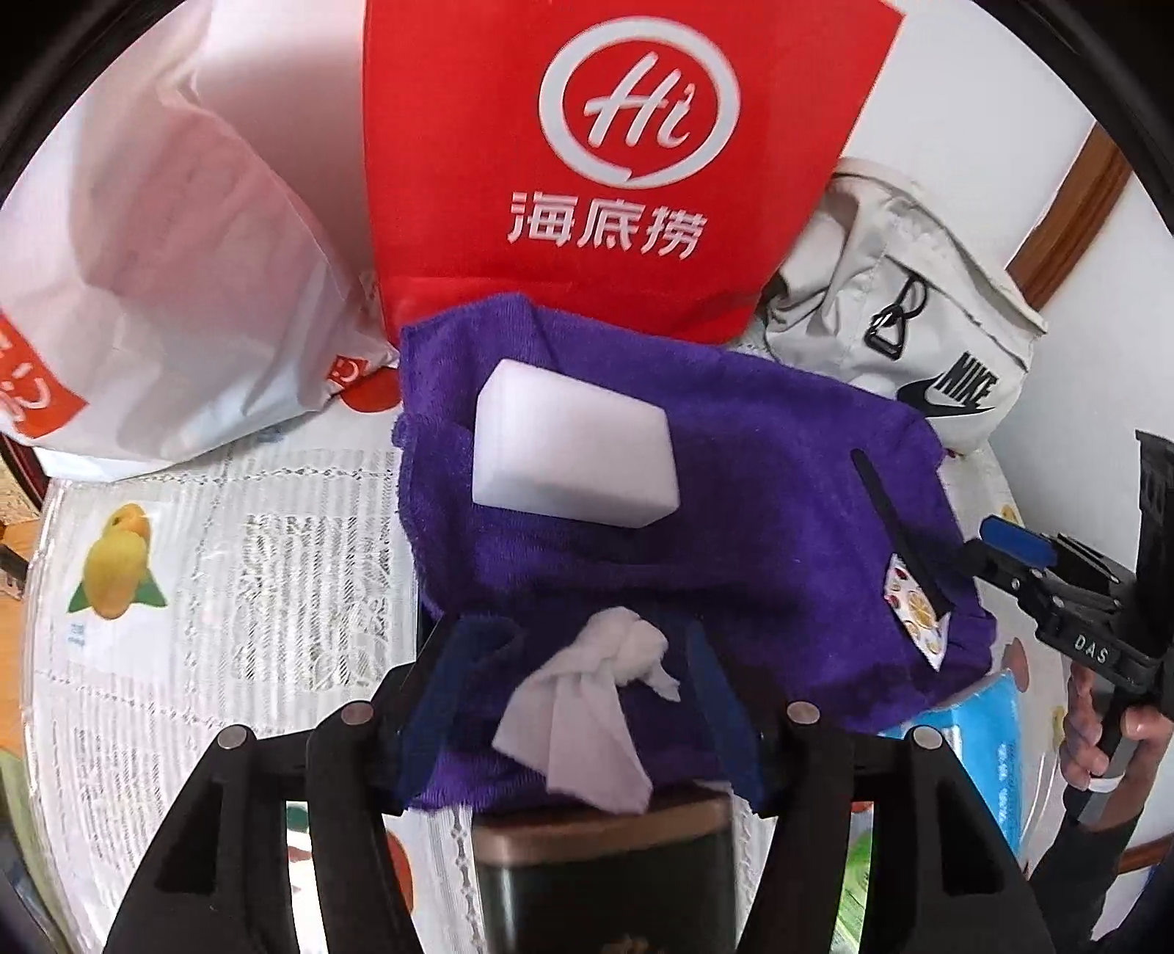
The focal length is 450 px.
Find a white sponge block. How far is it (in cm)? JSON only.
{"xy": [572, 458], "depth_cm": 16.5}
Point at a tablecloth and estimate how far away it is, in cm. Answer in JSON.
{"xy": [220, 587], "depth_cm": 15.7}
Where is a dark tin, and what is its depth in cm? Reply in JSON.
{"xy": [601, 872], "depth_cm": 9.5}
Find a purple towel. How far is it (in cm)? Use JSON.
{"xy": [734, 471], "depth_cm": 24.2}
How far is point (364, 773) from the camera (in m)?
0.06
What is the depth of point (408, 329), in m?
0.21
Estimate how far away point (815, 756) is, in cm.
6.2
